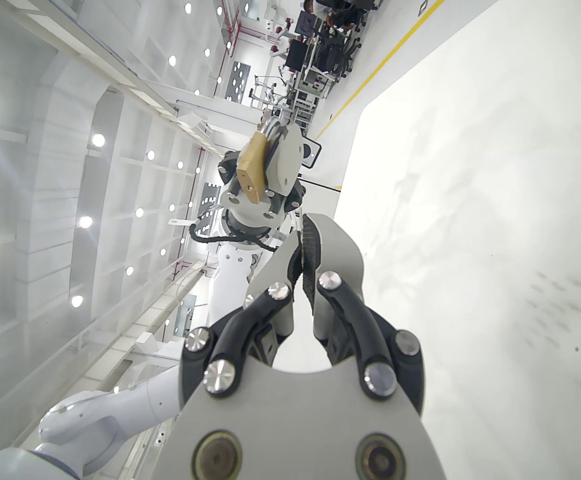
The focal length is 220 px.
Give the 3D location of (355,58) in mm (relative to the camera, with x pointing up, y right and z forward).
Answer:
(2911, 1068, 3572)

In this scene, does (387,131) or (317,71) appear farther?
(317,71)

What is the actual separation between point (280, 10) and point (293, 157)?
299.38 inches

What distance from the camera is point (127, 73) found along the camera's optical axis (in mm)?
3283

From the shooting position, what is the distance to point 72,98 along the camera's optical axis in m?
2.887

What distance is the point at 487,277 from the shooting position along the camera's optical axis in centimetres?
17.8

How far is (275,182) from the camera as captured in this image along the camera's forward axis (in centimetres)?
16.6

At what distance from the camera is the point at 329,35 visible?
3.664 meters

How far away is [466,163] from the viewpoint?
0.738 feet

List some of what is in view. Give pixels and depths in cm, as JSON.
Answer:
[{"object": "padlock", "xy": [252, 166], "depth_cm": 14.5}]

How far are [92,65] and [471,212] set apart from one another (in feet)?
16.410

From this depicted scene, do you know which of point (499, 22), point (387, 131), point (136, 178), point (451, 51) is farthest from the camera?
point (136, 178)

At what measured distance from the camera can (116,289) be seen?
4637 millimetres

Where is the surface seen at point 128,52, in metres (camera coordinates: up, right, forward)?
(3.111, -2.886, 3.472)

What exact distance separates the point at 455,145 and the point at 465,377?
238 millimetres

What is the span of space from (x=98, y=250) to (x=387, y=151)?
5335 millimetres

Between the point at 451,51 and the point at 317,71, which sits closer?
the point at 451,51

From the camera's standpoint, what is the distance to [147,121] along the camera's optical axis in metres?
4.447
